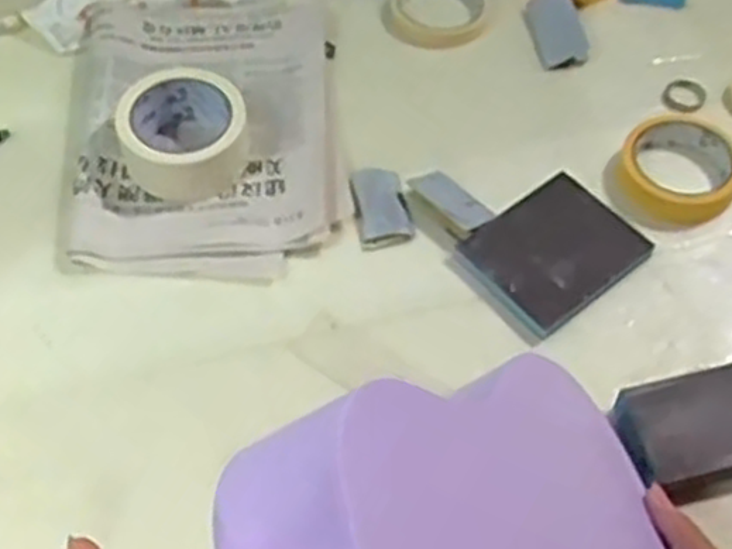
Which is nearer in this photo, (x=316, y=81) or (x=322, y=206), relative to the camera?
(x=322, y=206)

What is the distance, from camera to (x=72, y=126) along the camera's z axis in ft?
2.626

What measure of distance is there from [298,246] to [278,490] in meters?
0.398

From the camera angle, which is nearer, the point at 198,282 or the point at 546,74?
the point at 198,282

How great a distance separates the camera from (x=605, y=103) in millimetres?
795

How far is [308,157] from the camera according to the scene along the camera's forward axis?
78.3 centimetres

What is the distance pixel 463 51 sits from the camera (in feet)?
2.708

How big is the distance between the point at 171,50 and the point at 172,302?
10.40 inches

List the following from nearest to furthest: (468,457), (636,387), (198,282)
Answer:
(468,457), (636,387), (198,282)

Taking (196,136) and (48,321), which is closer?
(48,321)

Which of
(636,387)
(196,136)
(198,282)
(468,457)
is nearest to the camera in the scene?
(468,457)

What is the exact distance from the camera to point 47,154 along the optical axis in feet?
2.583

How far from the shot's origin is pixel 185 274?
0.721m

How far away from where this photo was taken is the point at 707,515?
0.622 meters

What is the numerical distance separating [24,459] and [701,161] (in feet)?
1.752

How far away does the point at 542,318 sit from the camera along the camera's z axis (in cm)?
70.0

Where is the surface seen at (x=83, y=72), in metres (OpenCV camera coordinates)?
(-0.240, -0.172, 0.833)

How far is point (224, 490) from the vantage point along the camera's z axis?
0.375 metres

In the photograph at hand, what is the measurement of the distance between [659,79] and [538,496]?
443mm

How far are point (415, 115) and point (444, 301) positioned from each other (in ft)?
0.644

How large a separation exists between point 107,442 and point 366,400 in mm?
351

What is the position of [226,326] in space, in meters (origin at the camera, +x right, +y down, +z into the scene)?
(-0.098, 0.037, 0.695)

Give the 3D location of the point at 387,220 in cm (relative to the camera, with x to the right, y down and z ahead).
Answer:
(1.6, -4.1, 74.7)
